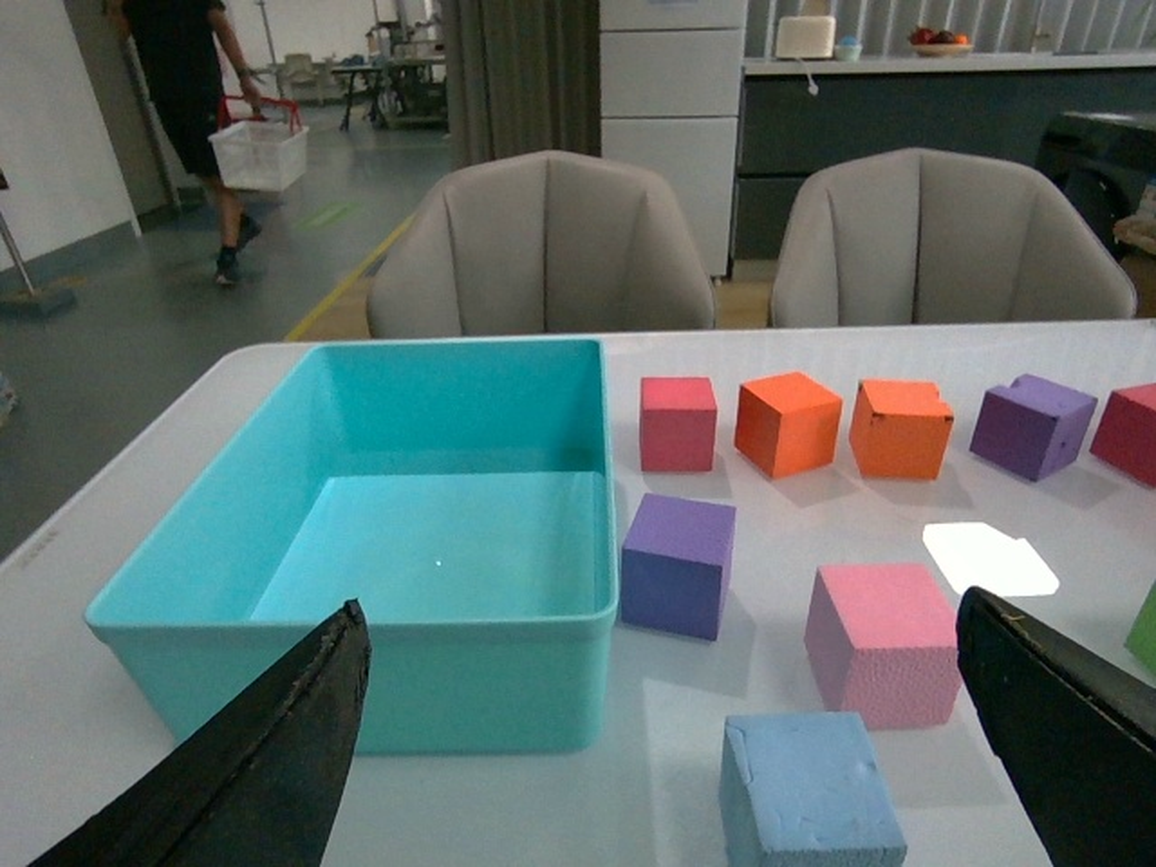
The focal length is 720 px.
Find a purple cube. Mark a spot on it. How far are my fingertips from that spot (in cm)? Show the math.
Where the fingertips would meet: pixel (640, 596), depth ≈ 10.2 cm
Purple cube: pixel (680, 540), depth ≈ 41.5 cm
Ahead = object depth − fingertip depth = 41.5 − 10.2 = 31.3 cm
Right of the fingertips ≈ 5.0 cm
Down from the fingertips ≈ 3.4 cm
Distance = √(ahead² + right² + down²) = √(31.3² + 5.0² + 3.4²) = 31.9 cm
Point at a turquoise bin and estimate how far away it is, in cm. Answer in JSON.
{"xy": [423, 479], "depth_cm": 59.7}
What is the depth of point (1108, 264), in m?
0.939
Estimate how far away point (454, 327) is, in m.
1.071
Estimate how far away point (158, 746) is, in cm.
38.1
